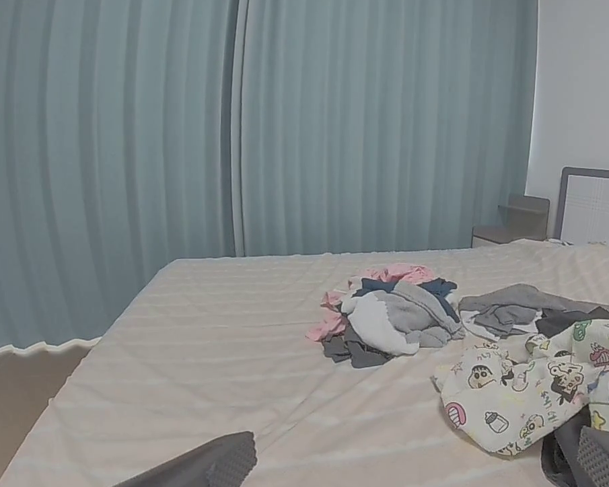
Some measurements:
Q1. Nearer to camera: the surface at [110, 148], or the surface at [594, 306]?
A1. the surface at [594, 306]

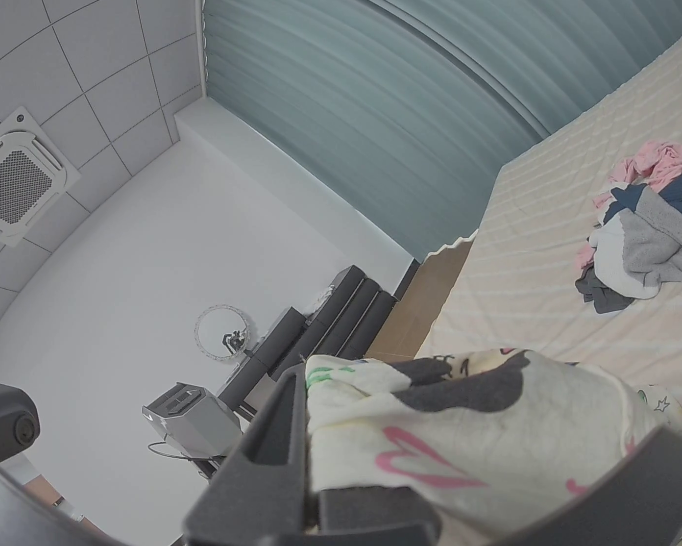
Q2. Nearer to camera: the surface at [282, 166], or the surface at [320, 131]?
A2. the surface at [320, 131]

